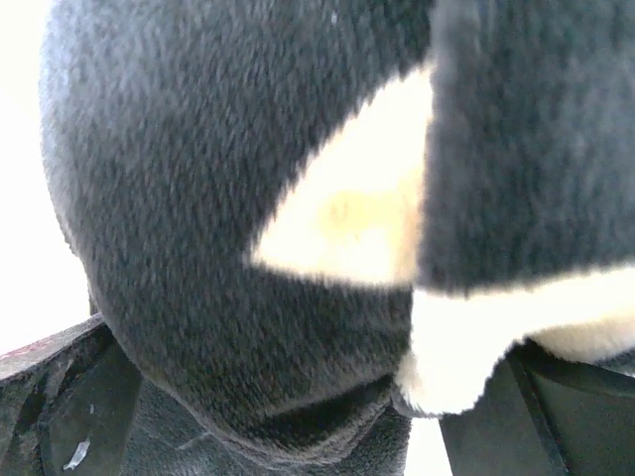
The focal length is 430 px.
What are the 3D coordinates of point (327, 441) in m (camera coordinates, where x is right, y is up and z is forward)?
(0.002, -0.046, 0.097)

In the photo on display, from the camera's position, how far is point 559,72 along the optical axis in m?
0.061

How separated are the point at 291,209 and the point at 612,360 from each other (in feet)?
0.232

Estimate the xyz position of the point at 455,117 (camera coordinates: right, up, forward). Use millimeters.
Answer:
(20, 17, 63)

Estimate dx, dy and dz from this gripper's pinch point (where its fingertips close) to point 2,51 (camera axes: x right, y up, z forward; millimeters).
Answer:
(-177, 132, 97)

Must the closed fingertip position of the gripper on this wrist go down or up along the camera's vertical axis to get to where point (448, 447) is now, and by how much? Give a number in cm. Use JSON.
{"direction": "down", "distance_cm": 3.7}

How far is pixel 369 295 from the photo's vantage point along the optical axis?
0.252 feet

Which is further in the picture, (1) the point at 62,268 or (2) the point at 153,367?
(1) the point at 62,268

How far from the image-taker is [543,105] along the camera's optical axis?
0.062m

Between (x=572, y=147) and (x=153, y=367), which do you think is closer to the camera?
(x=572, y=147)

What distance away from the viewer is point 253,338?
0.270 ft

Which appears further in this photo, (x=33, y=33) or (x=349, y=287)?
(x=33, y=33)

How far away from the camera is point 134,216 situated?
0.246ft

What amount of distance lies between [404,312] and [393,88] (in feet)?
0.126

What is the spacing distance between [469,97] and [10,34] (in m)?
0.296

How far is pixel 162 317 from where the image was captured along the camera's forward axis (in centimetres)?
8.1

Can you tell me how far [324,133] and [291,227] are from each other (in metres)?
0.017

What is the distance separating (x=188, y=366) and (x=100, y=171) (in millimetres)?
41

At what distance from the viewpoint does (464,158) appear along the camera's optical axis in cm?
6.4

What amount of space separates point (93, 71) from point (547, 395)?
0.096 m

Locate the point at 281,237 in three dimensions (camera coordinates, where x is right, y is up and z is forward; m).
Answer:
(-0.006, 0.000, 0.074)

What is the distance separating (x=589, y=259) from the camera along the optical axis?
6.7 cm

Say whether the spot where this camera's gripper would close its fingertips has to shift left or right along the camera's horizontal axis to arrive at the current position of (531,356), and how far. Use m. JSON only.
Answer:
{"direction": "right", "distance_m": 0.054}

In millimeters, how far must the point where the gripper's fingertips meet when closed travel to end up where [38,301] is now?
142

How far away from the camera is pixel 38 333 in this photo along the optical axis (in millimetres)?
203

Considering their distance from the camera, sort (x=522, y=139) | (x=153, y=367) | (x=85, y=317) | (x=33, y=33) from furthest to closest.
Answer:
(x=33, y=33)
(x=85, y=317)
(x=153, y=367)
(x=522, y=139)

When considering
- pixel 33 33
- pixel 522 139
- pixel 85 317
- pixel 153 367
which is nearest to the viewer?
pixel 522 139
